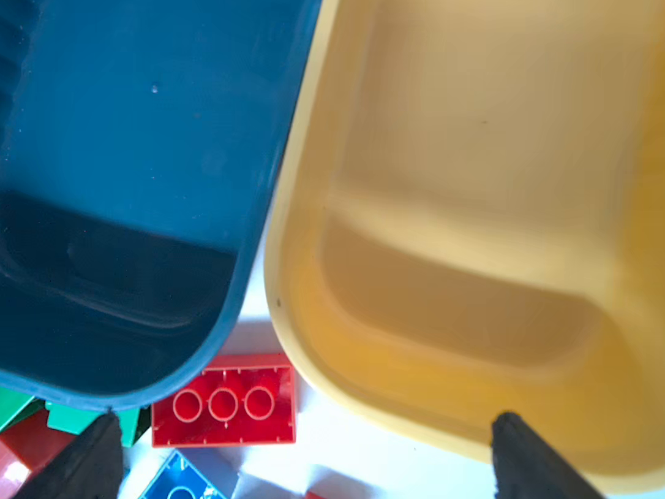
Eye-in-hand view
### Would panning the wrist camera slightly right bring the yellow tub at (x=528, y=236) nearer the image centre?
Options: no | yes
yes

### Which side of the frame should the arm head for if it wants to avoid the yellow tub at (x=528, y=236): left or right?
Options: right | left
left

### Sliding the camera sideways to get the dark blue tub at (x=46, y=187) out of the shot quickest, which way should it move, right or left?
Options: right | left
right

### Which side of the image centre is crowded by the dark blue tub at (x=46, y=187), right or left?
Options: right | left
left

